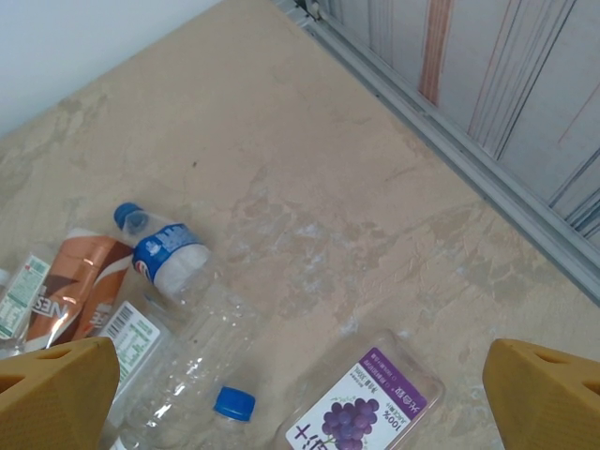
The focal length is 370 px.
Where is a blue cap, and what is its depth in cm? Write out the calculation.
Location: (232, 403)
Edge pixels: (216, 398), (253, 410)
Size in pixels = √((253 − 216)² + (410 − 398)²) = 39 px
Real size ≈ 3.0 cm
Depth = focal length × real size / size in pixels = 370 × 3.0 / 39 = 28.5 cm
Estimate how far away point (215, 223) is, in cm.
40.2
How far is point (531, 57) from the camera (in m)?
0.300
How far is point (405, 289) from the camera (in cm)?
33.1
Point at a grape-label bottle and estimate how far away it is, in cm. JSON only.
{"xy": [361, 408], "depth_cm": 26.4}
